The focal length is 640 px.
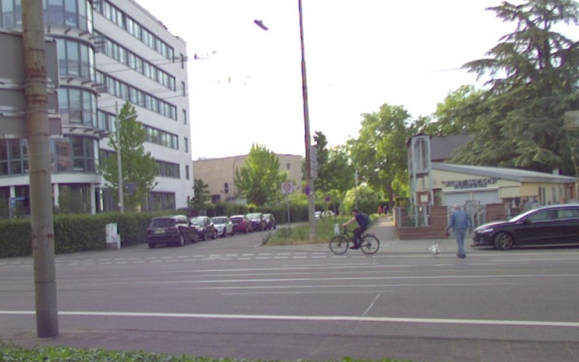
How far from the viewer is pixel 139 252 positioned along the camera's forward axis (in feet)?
106

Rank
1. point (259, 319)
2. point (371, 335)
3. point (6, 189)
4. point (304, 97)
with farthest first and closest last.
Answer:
point (6, 189), point (304, 97), point (259, 319), point (371, 335)

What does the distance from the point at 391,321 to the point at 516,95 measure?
73.4m

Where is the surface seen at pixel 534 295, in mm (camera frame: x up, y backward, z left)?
(-1987, -12244, -4252)

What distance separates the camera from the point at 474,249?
85.0 feet

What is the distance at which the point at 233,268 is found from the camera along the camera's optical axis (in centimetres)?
2022

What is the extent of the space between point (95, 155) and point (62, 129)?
111 feet

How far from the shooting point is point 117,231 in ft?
111

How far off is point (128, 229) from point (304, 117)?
1156 centimetres

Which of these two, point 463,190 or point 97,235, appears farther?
point 463,190

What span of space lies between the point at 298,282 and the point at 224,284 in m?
1.85

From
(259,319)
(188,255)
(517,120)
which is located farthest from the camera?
(517,120)

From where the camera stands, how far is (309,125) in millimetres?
31475

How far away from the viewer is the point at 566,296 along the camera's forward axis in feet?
39.1

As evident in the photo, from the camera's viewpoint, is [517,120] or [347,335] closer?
[347,335]

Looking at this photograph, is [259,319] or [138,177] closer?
[259,319]

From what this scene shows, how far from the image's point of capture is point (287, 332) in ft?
31.4

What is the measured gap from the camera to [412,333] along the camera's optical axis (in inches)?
369

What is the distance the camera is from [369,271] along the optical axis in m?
17.7

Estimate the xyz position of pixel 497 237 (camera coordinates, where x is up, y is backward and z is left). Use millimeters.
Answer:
(-2053, -24943, -7347)

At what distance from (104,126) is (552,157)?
43516 millimetres

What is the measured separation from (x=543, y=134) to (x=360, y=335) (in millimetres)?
77437

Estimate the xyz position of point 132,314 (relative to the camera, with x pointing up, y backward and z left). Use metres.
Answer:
(-2.39, -11.47, 2.89)
